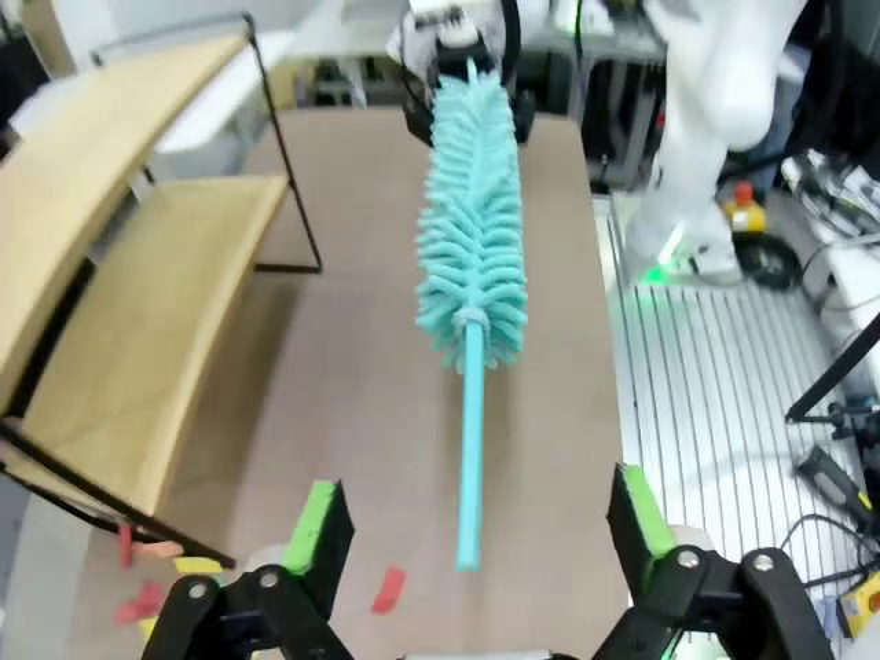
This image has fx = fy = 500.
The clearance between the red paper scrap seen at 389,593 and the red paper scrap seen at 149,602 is 22.7 centimetres.
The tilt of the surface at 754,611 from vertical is 3°.
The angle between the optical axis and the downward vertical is 35°.
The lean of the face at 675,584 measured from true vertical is 57°.
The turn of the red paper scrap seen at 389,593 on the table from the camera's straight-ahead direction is 20°.
